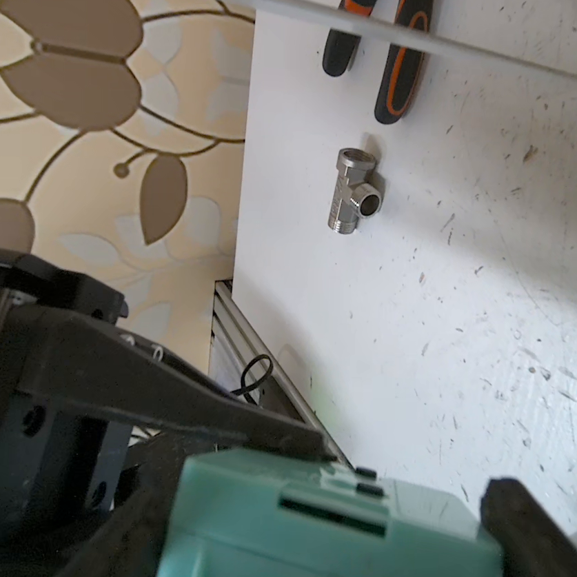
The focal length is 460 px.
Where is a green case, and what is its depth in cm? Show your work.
Location: (331, 531)
Edge pixels: (161, 559), (500, 574)
Size in pixels = √((500 - 161)² + (574 - 559)²) = 339 px
Real size ≈ 5.4 cm
Depth = focal length · real size / size in pixels = 460 · 5.4 / 339 = 7.3 cm
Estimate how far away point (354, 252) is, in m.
0.329
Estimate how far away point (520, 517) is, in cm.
8.2
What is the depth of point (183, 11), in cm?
54.0
